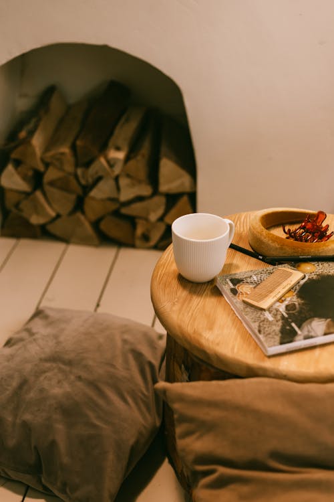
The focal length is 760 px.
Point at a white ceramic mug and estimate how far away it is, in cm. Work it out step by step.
Location: (201, 245)
Opposite edges: (193, 282), (208, 213)
Size in pixels = √((208 − 193)² + (282 − 213)²) = 71 px
Physical size ≈ 10.8 cm
Depth = focal length × physical size ÷ size in pixels = 760 × 10.8 ÷ 71 = 115.6 cm
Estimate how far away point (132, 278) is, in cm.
183.9
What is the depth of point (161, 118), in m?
2.033
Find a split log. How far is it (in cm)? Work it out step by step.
Location: (40, 128)
Opposite edges: (25, 162), (57, 90)
Size in pixels = √((57 − 25)² + (162 − 90)²) = 79 px
Physical size ≈ 20.0 cm
Depth = focal length × physical size ÷ size in pixels = 760 × 20.0 ÷ 79 = 192.4 cm
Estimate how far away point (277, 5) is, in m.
1.560
